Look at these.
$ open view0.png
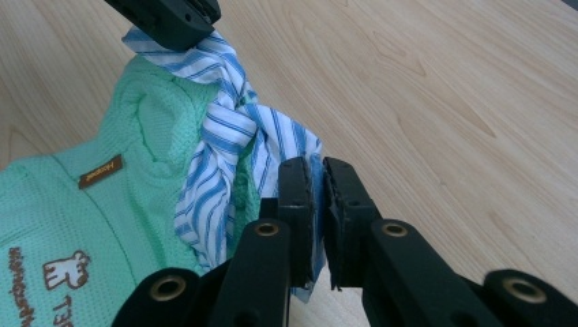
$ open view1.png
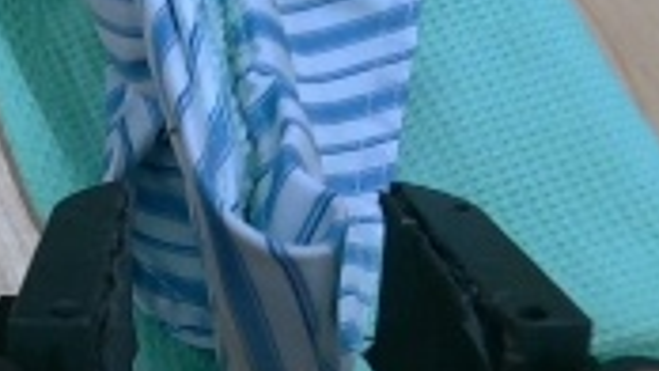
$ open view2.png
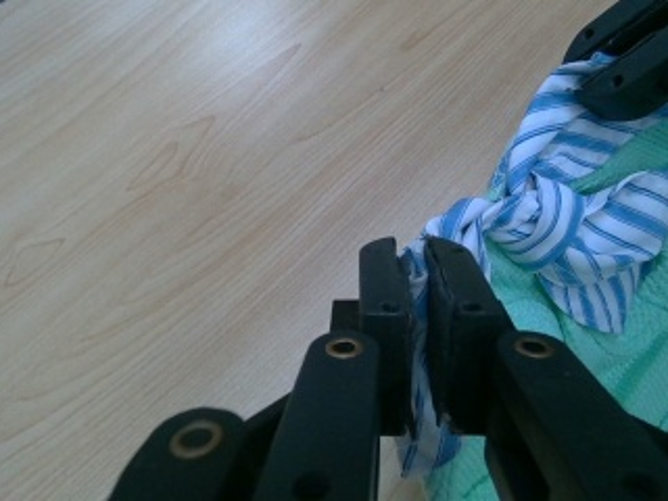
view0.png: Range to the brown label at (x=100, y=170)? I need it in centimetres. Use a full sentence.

Judging by eye, the brown label at (x=100, y=170) is 19.2 centimetres from the camera.

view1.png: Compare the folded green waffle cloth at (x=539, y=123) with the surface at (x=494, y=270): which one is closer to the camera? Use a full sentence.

For the folded green waffle cloth at (x=539, y=123) versus the surface at (x=494, y=270), closer to the camera is the surface at (x=494, y=270).

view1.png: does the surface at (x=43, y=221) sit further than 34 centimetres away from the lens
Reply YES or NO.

NO.

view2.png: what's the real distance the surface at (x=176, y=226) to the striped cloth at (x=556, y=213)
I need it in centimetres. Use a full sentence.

The vector from the surface at (x=176, y=226) to the striped cloth at (x=556, y=213) has a length of 17.3 centimetres.

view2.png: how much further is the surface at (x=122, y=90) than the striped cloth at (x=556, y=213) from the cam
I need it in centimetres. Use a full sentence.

Measured from the camera, the surface at (x=122, y=90) sits behind the striped cloth at (x=556, y=213) by 14.6 centimetres.

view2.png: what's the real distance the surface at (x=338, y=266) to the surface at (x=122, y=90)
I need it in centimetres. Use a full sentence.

A straight line from the surface at (x=338, y=266) to the surface at (x=122, y=90) would be 17.2 centimetres long.

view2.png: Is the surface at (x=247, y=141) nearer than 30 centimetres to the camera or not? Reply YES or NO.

YES.

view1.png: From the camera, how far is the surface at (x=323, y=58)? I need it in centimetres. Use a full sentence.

The surface at (x=323, y=58) lies at roughly 15.0 centimetres from the camera.

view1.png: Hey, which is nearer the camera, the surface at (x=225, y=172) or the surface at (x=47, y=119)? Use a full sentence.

Weighing the surface at (x=225, y=172) against the surface at (x=47, y=119) for camera distance, the nearer is the surface at (x=225, y=172).

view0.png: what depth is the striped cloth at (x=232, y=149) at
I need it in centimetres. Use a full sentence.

Looking through the camera, the striped cloth at (x=232, y=149) is about 9.6 centimetres away.

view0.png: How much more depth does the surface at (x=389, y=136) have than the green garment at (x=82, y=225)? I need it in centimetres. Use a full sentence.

Measured from the camera, the surface at (x=389, y=136) sits behind the green garment at (x=82, y=225) by 3.7 centimetres.

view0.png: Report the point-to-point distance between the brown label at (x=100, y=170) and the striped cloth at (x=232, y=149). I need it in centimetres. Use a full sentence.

Measured point to point, the brown label at (x=100, y=170) and the striped cloth at (x=232, y=149) are 14.2 centimetres apart.

